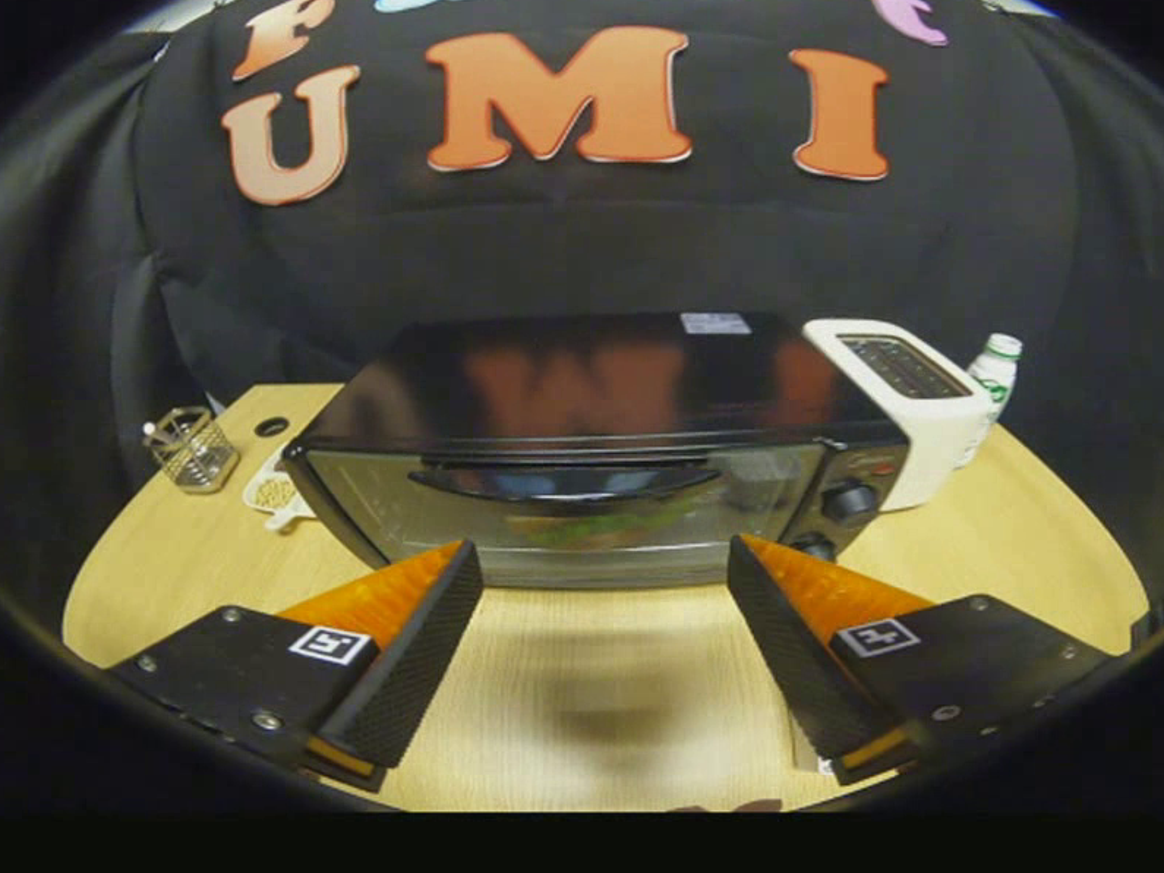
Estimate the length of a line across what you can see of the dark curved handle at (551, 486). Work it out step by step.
Real size ≈ 14.5 cm
Edges: (429, 487), (703, 485)
Size in pixels = √((703 - 429)² + (487 - 485)²) = 274 px
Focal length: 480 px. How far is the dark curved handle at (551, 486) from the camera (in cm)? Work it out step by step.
Distance = focal length · real size / size in pixels = 480 · 14.5 / 274 = 25.4 cm
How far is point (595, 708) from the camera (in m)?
0.255
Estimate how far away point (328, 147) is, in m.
0.581
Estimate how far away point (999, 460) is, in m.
0.479
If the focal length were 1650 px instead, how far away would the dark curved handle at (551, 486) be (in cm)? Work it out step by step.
Distance = focal length · real size / size in pixels = 1650 · 14.5 / 274 = 87.3 cm
